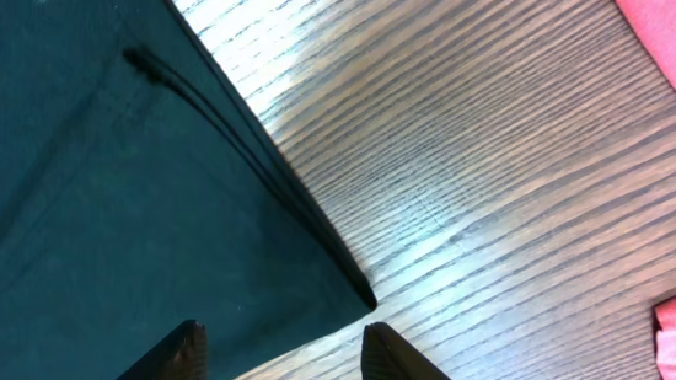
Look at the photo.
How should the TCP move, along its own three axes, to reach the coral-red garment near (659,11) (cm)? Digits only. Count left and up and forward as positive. [-13.7, 7.2, 8.9]
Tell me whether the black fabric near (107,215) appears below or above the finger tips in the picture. above
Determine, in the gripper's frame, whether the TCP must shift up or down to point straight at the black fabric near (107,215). down
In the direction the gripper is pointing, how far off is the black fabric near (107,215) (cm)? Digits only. 10.5
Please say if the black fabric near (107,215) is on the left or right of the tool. left
